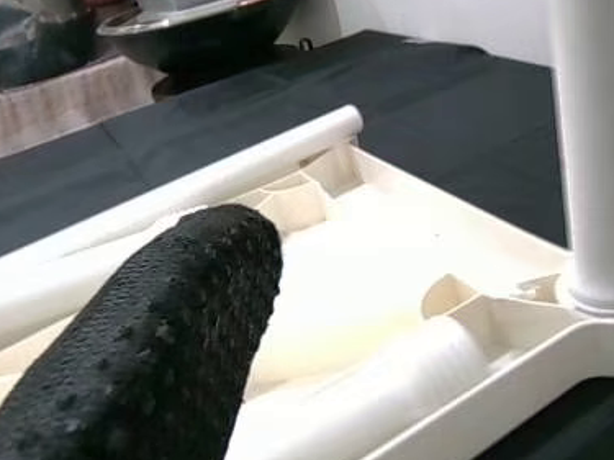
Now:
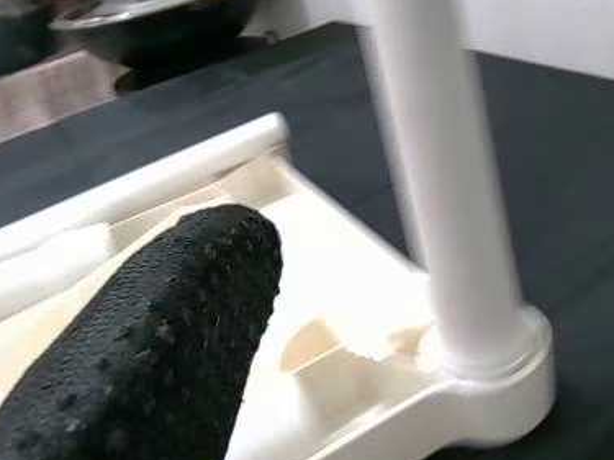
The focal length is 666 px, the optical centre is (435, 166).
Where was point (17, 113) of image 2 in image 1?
[57, 116]
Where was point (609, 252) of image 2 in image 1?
out of view
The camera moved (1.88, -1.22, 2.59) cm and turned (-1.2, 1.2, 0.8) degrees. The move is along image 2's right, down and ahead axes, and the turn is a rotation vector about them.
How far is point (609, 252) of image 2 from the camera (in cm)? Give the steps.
Same point in image 1: out of view, so can't triangulate
Depth by eye ~ 35.2 cm
